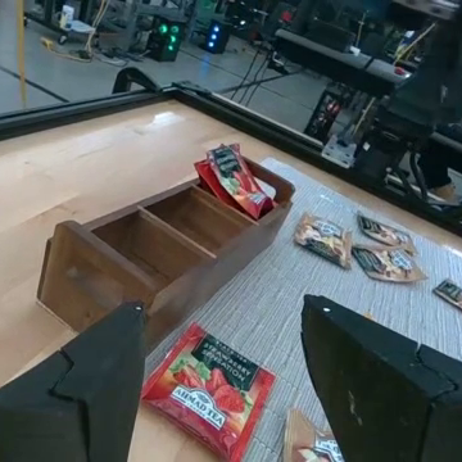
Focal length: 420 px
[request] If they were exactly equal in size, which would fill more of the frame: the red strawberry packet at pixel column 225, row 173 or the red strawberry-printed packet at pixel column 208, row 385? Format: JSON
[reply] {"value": "the red strawberry-printed packet"}
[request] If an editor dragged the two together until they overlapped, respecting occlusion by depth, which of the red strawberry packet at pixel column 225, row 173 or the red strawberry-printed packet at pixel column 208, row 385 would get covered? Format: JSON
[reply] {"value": "the red strawberry packet"}
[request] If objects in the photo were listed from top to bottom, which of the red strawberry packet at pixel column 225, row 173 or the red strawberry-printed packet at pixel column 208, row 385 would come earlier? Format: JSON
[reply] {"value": "the red strawberry packet"}
